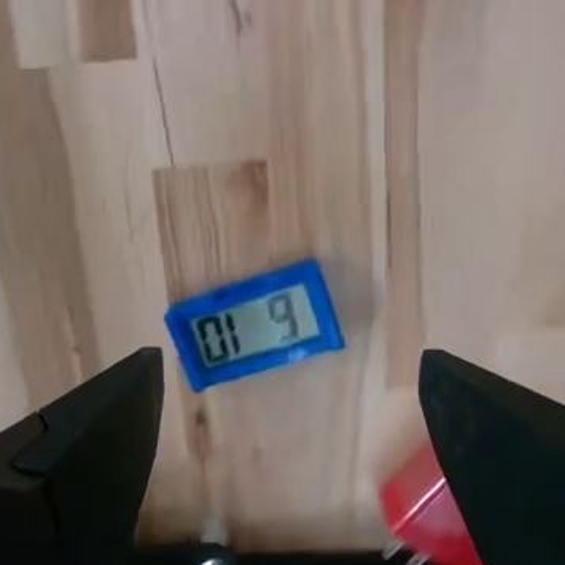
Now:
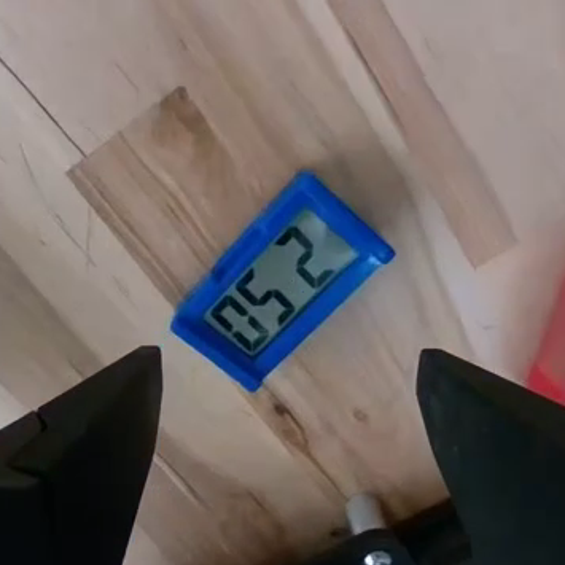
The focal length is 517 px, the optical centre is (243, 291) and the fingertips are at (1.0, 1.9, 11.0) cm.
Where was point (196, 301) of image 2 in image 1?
[191, 307]
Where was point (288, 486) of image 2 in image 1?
[172, 482]
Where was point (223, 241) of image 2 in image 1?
[232, 275]
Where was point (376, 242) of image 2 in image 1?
[335, 333]
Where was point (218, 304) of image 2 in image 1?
[206, 318]
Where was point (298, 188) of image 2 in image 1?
[303, 269]
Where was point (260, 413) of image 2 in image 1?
[185, 412]
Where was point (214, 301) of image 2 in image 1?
[204, 314]
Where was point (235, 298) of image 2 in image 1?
[220, 320]
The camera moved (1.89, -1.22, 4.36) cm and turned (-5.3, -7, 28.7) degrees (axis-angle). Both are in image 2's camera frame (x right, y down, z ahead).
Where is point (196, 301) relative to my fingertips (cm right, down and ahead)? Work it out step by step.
Same point in image 1: (191, 307)
Lens distortion: small
With the camera's turn undone = (191, 307) rotated by (5.3, 7, -28.7) degrees = (254, 269)
Parallax in x = 254 - 196 = 58 px
Pixels from centre = 254 - 243 = 11 px
Depth = (focal length × move right - pixels from centre × move ahead) / parallax = (517 × 1.89 - 11 × 4.36) / 58 = (977.13 - 47.96) / 58 = 929.17 / 58 = 16.0 cm
Right of the camera = (x - centre x) × depth / focal length = (196 - 243) × 16.0 / 517 = -1.5 cm
Down from the camera = (y - centre y) × depth / focal length = (301 - 291) × 16.0 / 517 = 0.3 cm
Offset = (right, down, depth) - fingertips = (-1.5, 0.3, 16.0) - (1.0, 1.9, 11.0) = (-2.5, -1.6, 5.0) cm
Would closing now pinch that exact spot? no
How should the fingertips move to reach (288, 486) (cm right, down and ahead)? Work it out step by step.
Same point in image 1: (172, 482)
Lens distortion: small
With the camera's turn undone = (172, 482) rotated by (5.3, 7, -28.7) degrees = (320, 426)
Parallax in y = 426 - 486 = -60 px
Pixels from centre = 426 - 291 = 135 px
Depth = (focal length × move down - pixels from centre × move ahead) / parallax = (517 × (-1.22) - 135 × 4.36) / (-60) = (-630.74 - 588.6) / (-60) = -1219.34 / (-60) = 20.3 cm
Right of the camera = (x - centre x) × depth / focal length = (288 - 243) × 20.3 / 517 = 1.8 cm
Down from the camera = (y - centre y) × depth / focal length = (486 - 291) × 20.3 / 517 = 7.7 cm
Offset = (right, down, depth) - fingertips = (1.8, 7.7, 20.3) - (1.0, 1.9, 11.0) = (0.8, 5.8, 9.3) cm
Would closing now pinch that exact spot? no
